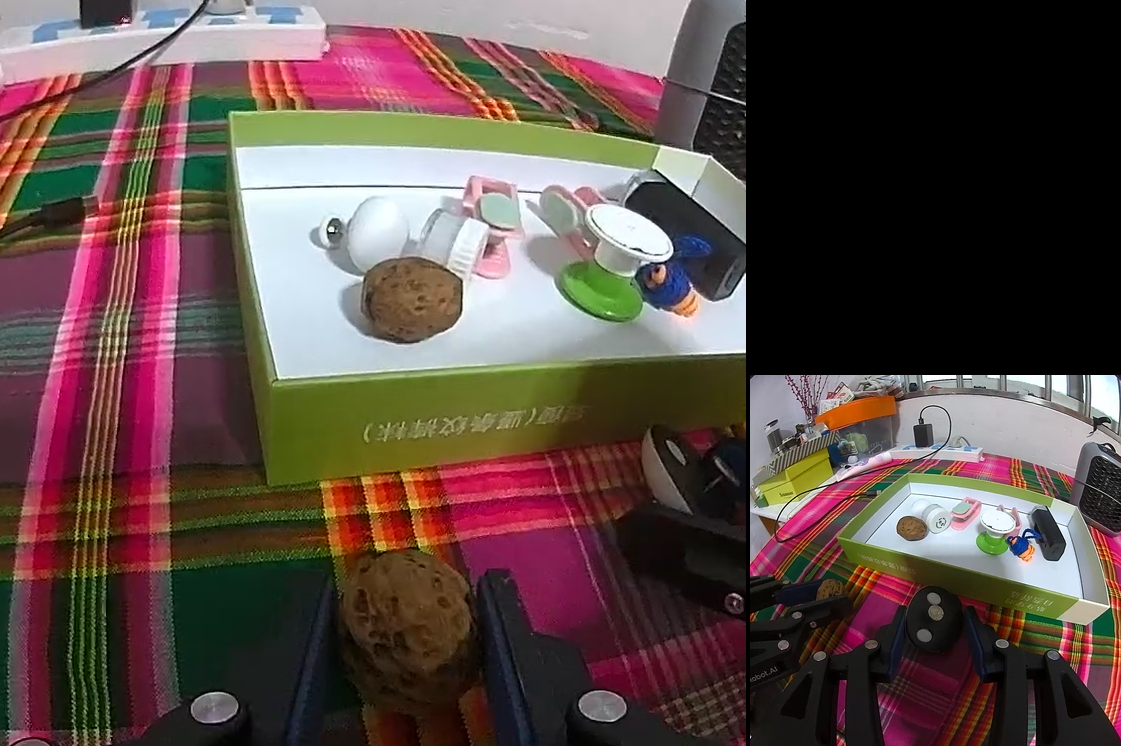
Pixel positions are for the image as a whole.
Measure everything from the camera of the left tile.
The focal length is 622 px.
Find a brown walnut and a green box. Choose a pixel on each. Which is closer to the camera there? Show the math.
Brown walnut: at (406, 638), depth ≈ 10.2 cm
Green box: at (557, 421), depth ≈ 15.6 cm
Compare the depths: 10.2 < 15.6
Answer: brown walnut
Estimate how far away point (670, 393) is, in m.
0.16
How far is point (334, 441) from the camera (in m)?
0.14
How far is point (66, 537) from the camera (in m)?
0.13
